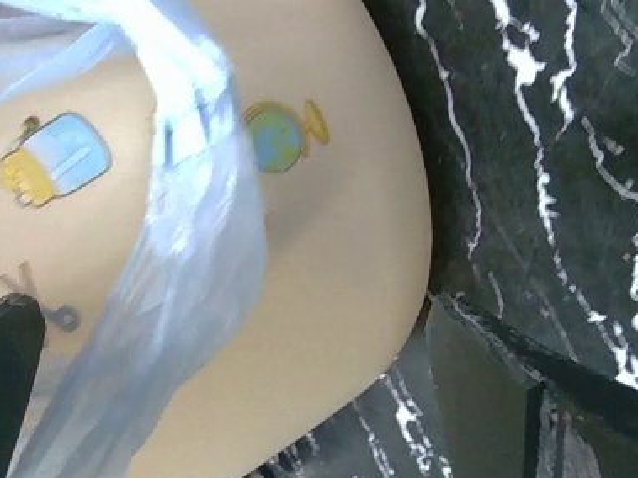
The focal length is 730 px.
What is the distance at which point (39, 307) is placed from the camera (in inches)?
5.76

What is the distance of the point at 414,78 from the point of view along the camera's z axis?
0.21 meters

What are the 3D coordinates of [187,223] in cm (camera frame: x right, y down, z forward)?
(-2.8, -0.3, 15.5)

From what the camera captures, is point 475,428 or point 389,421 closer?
point 475,428

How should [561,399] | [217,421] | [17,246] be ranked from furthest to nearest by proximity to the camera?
[217,421] → [17,246] → [561,399]

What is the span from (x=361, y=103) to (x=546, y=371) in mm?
115

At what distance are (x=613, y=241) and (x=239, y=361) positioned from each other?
0.319 feet

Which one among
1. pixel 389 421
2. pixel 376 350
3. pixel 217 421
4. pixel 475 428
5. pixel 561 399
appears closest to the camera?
pixel 561 399

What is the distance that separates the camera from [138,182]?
0.16m

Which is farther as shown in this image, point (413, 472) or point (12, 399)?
point (413, 472)

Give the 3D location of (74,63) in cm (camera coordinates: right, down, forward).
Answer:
(-5.6, -4.0, 16.1)

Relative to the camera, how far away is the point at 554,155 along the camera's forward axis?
7.23 inches

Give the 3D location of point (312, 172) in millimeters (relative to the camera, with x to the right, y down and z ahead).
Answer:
(-2, -18, 192)

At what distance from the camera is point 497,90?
0.623ft

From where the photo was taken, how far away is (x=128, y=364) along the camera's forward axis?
0.15 meters

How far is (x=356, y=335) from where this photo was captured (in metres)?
0.22

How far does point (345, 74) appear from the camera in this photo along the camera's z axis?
0.20m

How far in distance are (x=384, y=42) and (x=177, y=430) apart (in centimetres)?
12.6

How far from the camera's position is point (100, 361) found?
149 millimetres

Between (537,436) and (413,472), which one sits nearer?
(537,436)

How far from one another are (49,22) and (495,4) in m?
0.11

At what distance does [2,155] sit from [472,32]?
11.8 cm

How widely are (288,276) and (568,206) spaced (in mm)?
73
